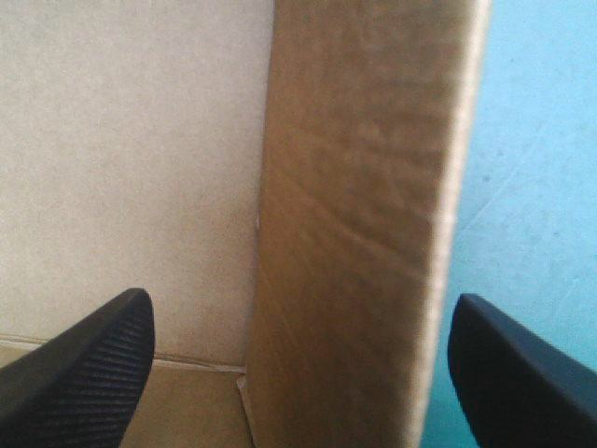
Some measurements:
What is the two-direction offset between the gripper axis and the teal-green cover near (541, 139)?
right 3.2 inches / up 1.5 inches

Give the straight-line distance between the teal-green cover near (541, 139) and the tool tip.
4.1 inches

